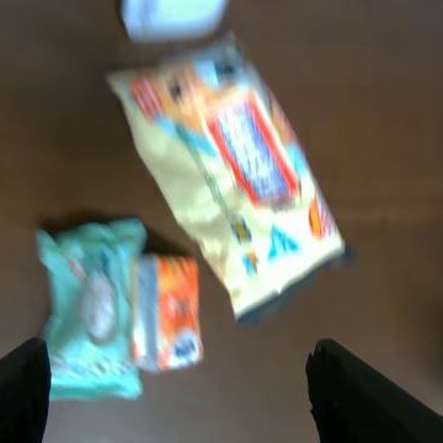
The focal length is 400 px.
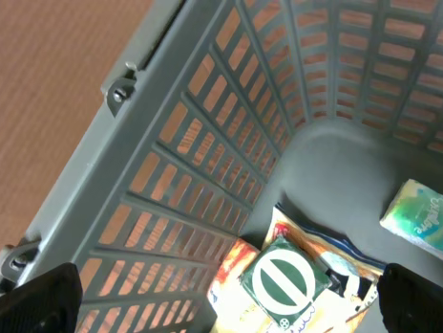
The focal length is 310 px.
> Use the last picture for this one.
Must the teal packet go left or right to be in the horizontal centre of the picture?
left
